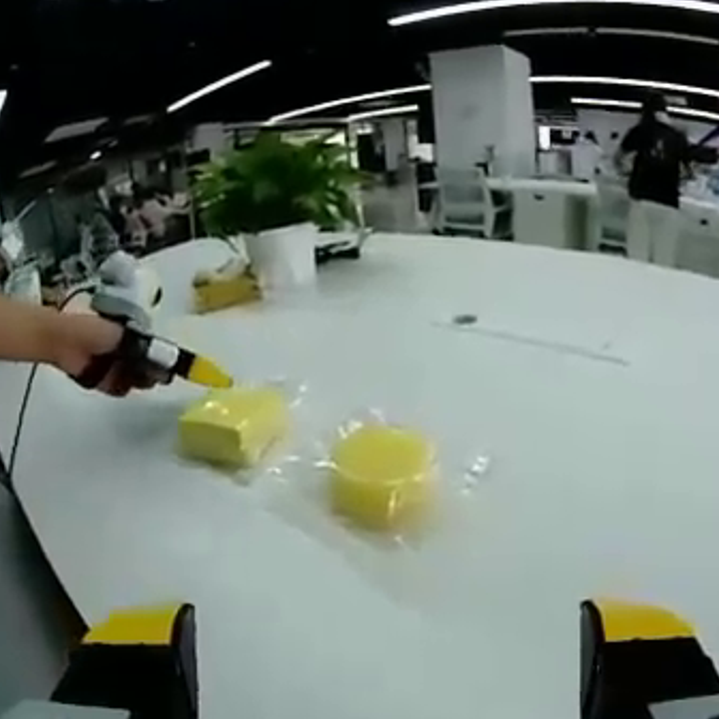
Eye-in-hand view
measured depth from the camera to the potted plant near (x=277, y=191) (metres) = 0.766
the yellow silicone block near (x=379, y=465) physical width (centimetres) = 7.5
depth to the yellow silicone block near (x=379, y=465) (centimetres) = 32.5
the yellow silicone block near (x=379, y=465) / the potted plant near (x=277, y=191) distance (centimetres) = 66.2
